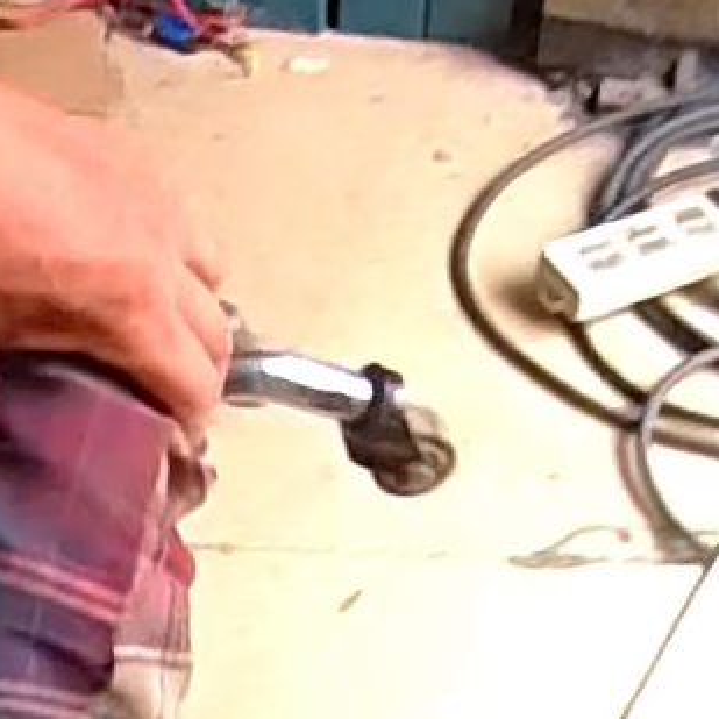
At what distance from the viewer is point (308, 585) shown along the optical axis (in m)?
0.898

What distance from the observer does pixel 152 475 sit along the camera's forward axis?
1.666 ft

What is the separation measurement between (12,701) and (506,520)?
0.500m

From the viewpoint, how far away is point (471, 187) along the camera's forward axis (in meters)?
1.181

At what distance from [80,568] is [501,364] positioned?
59.5 centimetres

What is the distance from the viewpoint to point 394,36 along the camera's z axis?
1298 millimetres

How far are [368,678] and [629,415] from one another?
0.876 feet

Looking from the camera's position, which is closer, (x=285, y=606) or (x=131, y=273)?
(x=131, y=273)

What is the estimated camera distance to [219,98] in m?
1.248

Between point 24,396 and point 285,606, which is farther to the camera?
point 285,606

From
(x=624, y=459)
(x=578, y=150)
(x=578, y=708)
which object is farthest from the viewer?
(x=578, y=150)

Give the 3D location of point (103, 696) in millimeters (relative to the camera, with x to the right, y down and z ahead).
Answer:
(-83, 109, 503)

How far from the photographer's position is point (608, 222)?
1081 millimetres

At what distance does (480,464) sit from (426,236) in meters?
0.224

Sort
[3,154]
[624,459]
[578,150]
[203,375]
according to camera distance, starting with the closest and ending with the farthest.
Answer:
[3,154]
[203,375]
[624,459]
[578,150]

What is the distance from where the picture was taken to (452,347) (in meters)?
1.072

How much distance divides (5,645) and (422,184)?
29.36 inches

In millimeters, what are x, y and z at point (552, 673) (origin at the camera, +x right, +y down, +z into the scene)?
(107, 174, 866)

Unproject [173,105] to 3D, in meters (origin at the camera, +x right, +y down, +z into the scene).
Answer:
(-0.150, -0.205, 1.234)

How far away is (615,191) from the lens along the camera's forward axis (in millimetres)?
1137

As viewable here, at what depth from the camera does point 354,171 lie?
118.4cm

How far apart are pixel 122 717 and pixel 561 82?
2.883 feet
